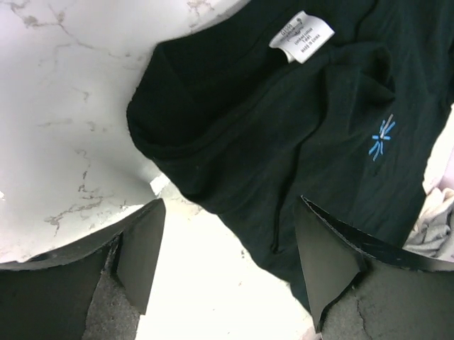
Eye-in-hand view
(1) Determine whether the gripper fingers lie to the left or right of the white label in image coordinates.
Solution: left
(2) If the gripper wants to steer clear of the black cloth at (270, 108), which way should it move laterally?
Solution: left
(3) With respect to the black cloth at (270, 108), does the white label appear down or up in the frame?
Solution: up
